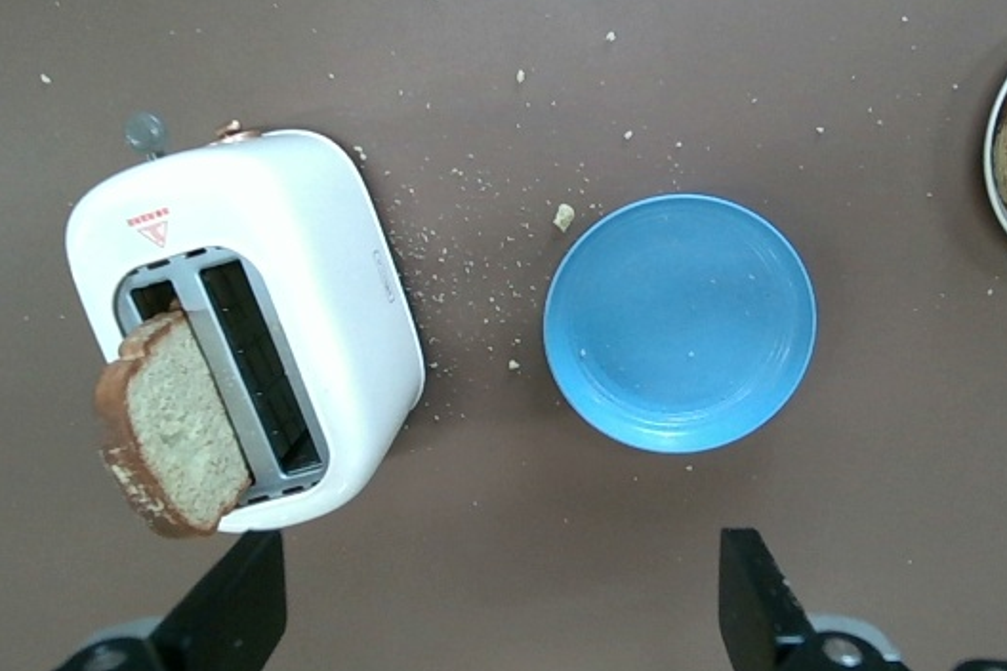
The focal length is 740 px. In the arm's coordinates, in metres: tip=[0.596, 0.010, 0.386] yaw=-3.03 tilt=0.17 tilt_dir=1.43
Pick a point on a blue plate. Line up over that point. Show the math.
Blue plate: at (679, 323)
Where the gripper would land: (560, 213)
Error right in the image ≈ 0.088 m
Error up in the image ≈ -0.083 m
Image right, in the arm's axes = (cos(yaw), sin(yaw)) = (cos(-3.03), sin(-3.03)) = (-0.994, -0.111)
Image up, in the arm's axes = (-sin(yaw), cos(yaw)) = (0.111, -0.994)
Move = error right × image right + error up × image up = 0.088 × (-0.994, -0.111) + (-0.083) × (0.111, -0.994) = (-0.097, 0.073) m
New position = tip + move = (0.596, 0.010) + (-0.097, 0.073) = (0.499, 0.083) m
Distance to move = √((-0.097)² + 0.073²) = 0.121 m
Already lined up (within 0.02 m)? 0.121 ≥ 0.02, so no
